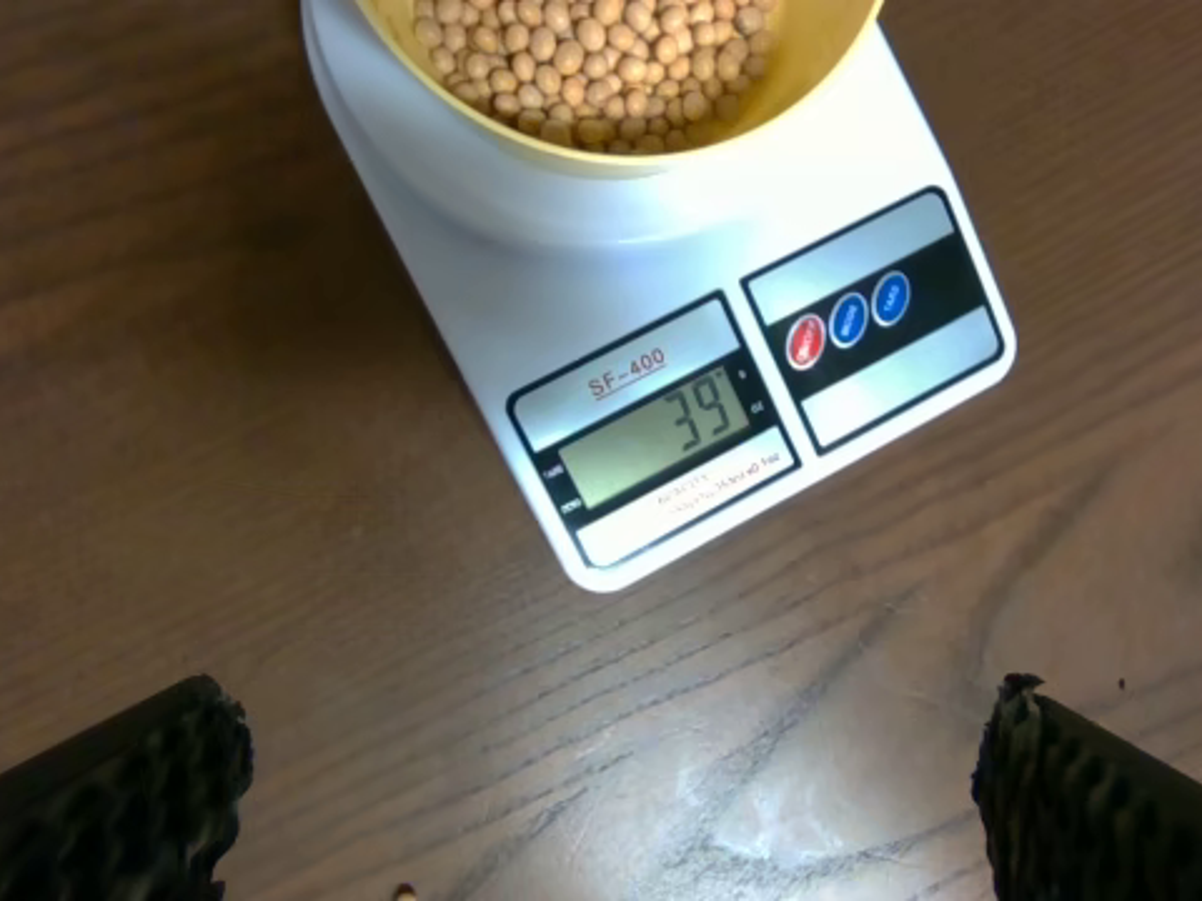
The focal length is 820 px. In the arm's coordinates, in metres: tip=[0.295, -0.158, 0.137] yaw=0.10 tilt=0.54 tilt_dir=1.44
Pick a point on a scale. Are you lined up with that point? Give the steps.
Scale: at (714, 321)
Where the gripper would land: (553, 601)
Offset right in the image ≈ 0.041 m
Offset up in the image ≈ 0.079 m
Image right, in the arm's axes = (cos(yaw), sin(yaw)) = (cos(0.10), sin(0.10)) = (0.995, 0.100)
Image up, in the arm's axes = (-sin(yaw), cos(yaw)) = (-0.100, 0.995)
Move = offset right × image right + offset up × image up = 0.041 × (0.995, 0.100) + 0.079 × (-0.100, 0.995) = (0.033, 0.083) m
New position = tip + move = (0.295, -0.158) + (0.033, 0.083) = (0.328, -0.075) m
Length of the move = √(0.033² + 0.083²) = 0.089 m
Lined up (within 0.02 m)? 0.089 ≥ 0.02, so no
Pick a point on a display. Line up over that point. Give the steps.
Display: at (694, 416)
Where the gripper would land: (553, 601)
Offset right in the image ≈ 0.037 m
Offset up in the image ≈ 0.054 m
Image right, in the arm's axes = (cos(yaw), sin(yaw)) = (cos(0.10), sin(0.10)) = (0.995, 0.100)
Image up, in the arm's axes = (-sin(yaw), cos(yaw)) = (-0.100, 0.995)
Move = offset right × image right + offset up × image up = 0.037 × (0.995, 0.100) + 0.054 × (-0.100, 0.995) = (0.031, 0.057) m
New position = tip + move = (0.295, -0.158) + (0.031, 0.057) = (0.326, -0.101) m
Length of the move = √(0.031² + 0.057²) = 0.065 m
Lined up to begin with (within 0.02 m)? 0.065 ≥ 0.02, so no
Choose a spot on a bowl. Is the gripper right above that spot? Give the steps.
Bowl: at (810, 48)
Where the gripper would land: (553, 601)
Offset right in the image ≈ 0.051 m
Offset up in the image ≈ 0.132 m
Image right, in the arm's axes = (cos(yaw), sin(yaw)) = (cos(0.10), sin(0.10)) = (0.995, 0.100)
Image up, in the arm's axes = (-sin(yaw), cos(yaw)) = (-0.100, 0.995)
Move = offset right × image right + offset up × image up = 0.051 × (0.995, 0.100) + 0.132 × (-0.100, 0.995) = (0.038, 0.136) m
New position = tip + move = (0.295, -0.158) + (0.038, 0.136) = (0.333, -0.022) m
Length of the move = √(0.038² + 0.136²) = 0.141 m
Lined up (within 0.02 m)? 0.141 ≥ 0.02, so no
